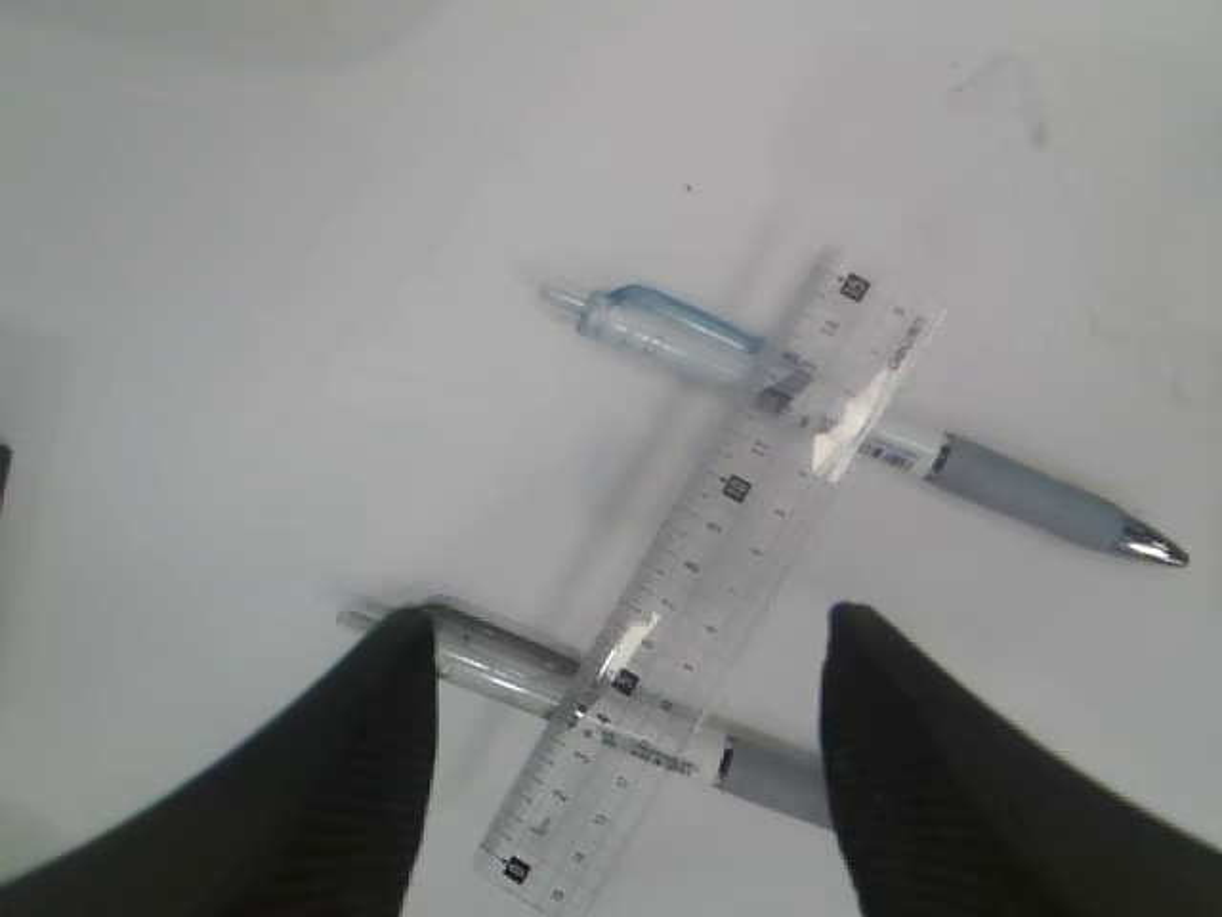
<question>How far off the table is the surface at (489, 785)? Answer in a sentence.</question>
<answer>Its height is 0 mm.</answer>
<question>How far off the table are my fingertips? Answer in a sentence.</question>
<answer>The drop is 95 mm.</answer>
